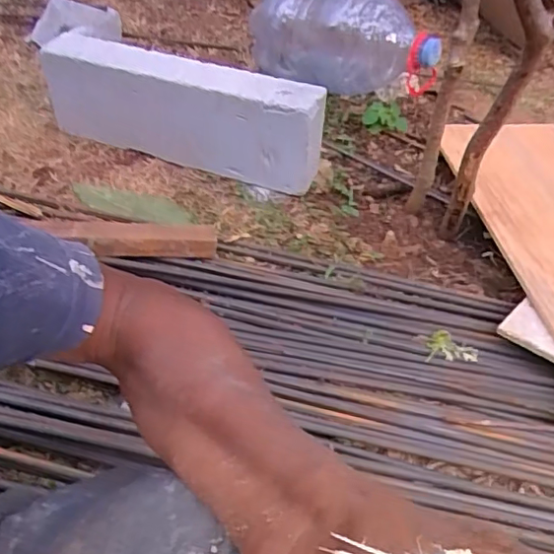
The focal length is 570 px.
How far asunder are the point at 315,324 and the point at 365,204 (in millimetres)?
348

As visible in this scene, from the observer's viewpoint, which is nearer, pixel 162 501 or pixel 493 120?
pixel 162 501

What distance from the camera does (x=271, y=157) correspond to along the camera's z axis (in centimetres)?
107.5

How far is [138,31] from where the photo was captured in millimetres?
1506

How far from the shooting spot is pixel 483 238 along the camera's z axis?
1.117 meters

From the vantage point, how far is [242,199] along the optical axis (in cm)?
111.2

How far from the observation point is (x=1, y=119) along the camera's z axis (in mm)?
1257

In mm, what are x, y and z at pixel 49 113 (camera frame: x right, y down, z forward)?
(-507, -364, 1272)

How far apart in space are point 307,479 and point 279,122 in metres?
0.881

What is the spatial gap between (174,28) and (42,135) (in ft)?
1.719

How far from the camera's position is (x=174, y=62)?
42.62 inches

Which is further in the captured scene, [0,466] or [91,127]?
[91,127]

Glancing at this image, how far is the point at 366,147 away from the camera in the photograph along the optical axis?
1.244 meters

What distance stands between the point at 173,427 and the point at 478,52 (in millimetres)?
1551

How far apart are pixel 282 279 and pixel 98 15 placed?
35.24 inches

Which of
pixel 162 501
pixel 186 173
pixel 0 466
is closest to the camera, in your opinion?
pixel 162 501

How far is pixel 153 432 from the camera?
0.973 ft

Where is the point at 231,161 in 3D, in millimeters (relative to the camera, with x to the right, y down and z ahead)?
(-90, -226, 1115)

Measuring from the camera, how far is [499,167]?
113.6 cm

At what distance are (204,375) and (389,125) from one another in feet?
3.511

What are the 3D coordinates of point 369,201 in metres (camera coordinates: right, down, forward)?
(0.186, -0.153, 1.153)

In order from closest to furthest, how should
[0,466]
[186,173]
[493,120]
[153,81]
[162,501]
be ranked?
[162,501] → [0,466] → [493,120] → [153,81] → [186,173]

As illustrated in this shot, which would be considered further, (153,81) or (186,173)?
(186,173)
